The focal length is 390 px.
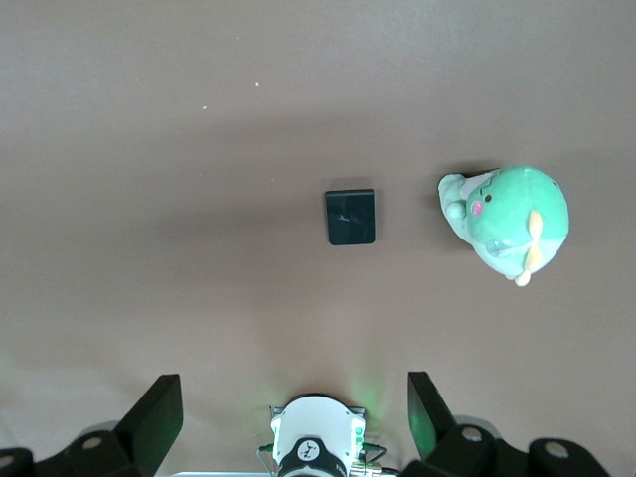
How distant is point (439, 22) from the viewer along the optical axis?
47.3 cm

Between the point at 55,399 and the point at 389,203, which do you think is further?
the point at 55,399

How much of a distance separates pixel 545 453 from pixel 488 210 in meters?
0.349

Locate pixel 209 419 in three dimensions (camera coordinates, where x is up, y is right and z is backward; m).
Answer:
(-0.381, -0.235, -0.808)

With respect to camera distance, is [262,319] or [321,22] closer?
[321,22]

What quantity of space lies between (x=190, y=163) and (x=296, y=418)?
0.498m

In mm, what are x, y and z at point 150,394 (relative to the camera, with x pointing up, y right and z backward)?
(-53, -59, -132)

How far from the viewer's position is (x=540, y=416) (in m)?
0.721

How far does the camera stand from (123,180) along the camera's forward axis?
0.598m

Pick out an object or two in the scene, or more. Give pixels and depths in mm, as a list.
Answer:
- plush (510, 220): 396 mm
- phone (351, 216): 573 mm

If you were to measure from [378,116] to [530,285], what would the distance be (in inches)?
14.26

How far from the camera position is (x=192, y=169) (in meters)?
0.582

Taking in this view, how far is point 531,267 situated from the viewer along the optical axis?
16.09 inches

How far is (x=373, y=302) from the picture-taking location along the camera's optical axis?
2.136ft

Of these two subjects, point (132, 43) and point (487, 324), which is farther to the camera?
point (487, 324)

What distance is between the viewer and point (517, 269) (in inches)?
16.51

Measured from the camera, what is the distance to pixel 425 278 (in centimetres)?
62.3

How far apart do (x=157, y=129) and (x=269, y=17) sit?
22.5cm
